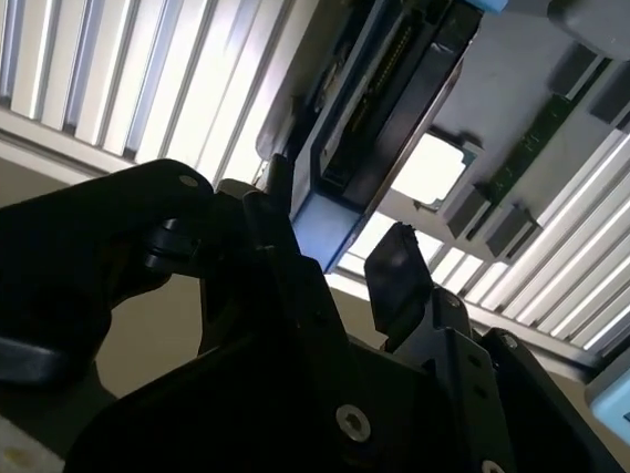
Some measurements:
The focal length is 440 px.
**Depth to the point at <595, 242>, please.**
33.6 centimetres or so.

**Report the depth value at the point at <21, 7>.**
Maybe 25.2 centimetres.

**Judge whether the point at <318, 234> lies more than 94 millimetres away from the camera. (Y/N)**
Y

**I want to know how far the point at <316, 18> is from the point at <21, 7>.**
It comes to 17.0 centimetres.

